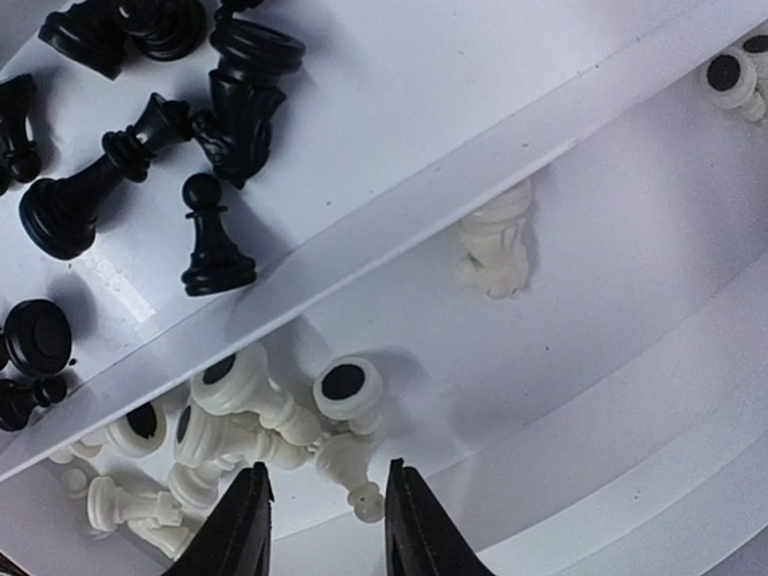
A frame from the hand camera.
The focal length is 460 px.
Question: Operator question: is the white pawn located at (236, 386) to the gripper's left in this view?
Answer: Yep

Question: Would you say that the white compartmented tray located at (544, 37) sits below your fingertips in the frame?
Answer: Nope

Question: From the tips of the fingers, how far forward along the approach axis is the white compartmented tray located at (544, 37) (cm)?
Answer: 3.3

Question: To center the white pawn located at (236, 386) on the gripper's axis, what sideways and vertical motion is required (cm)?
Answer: left: 1.9 and up: 2.2

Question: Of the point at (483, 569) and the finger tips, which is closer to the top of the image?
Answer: The finger tips

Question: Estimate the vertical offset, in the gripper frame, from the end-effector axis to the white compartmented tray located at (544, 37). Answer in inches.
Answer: up: 3.7

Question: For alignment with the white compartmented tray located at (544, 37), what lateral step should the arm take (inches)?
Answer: right: 1.8

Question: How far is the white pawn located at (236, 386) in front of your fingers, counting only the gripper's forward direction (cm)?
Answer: 0.9

